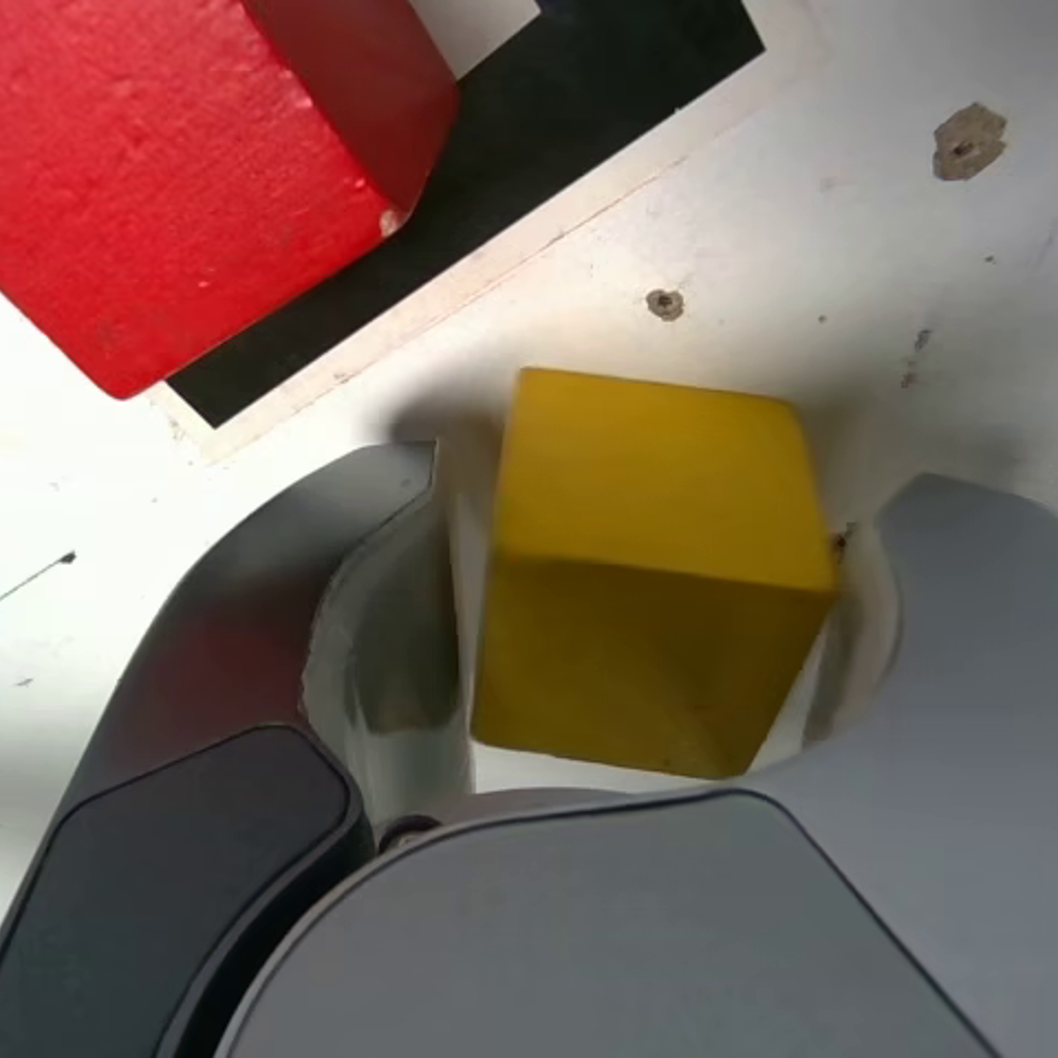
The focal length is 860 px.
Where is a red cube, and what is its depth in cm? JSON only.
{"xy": [153, 166], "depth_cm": 7.5}
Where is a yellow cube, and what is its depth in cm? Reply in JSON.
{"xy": [662, 571], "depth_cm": 9.7}
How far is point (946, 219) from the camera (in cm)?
10.5
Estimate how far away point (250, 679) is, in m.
0.08
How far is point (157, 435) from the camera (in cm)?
14.9
